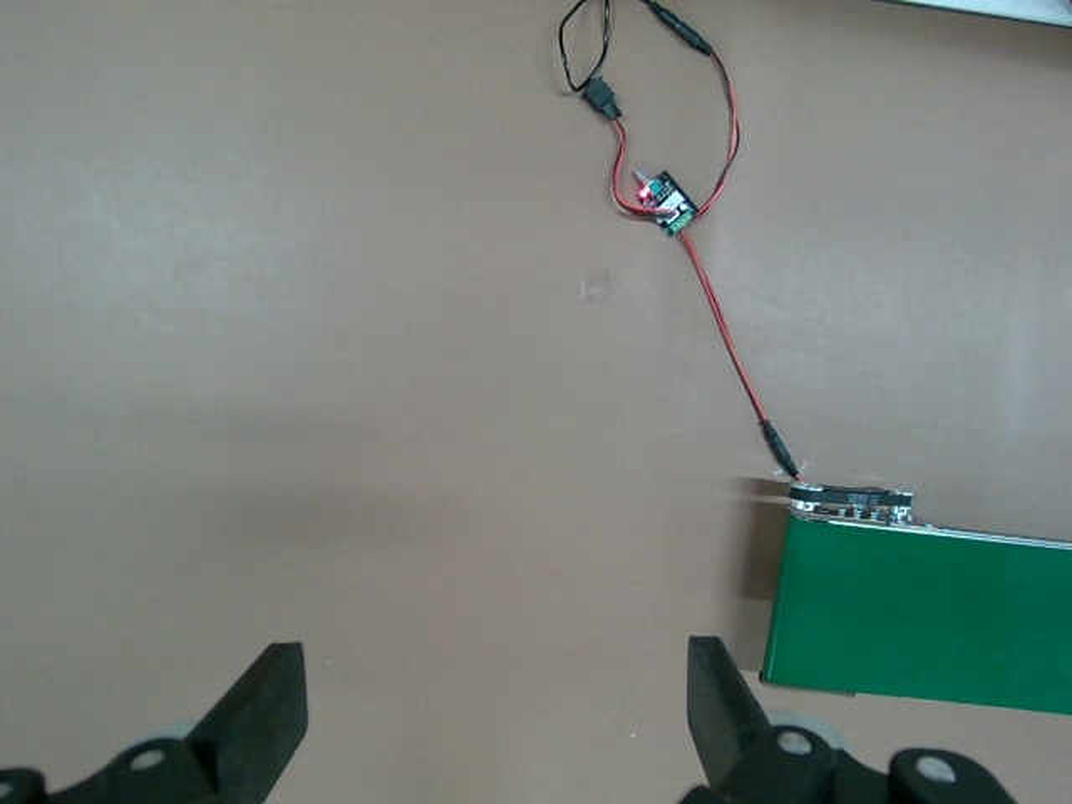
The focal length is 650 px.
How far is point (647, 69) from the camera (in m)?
0.573
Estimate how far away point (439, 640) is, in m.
0.623
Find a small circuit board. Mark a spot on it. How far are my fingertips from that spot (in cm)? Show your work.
Where the fingertips would meet: at (500, 654), depth ≈ 16.4 cm
Small circuit board: at (660, 193), depth ≈ 57.7 cm
Ahead = object depth - fingertip depth = 57.7 - 16.4 = 41.3 cm
Right of the fingertips ≈ 11.7 cm
Down from the fingertips ≈ -25.5 cm
Distance = √(ahead² + right² + down²) = √(41.3² + 11.7² + (-25.5)²) = 49.9 cm
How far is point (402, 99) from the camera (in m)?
0.571
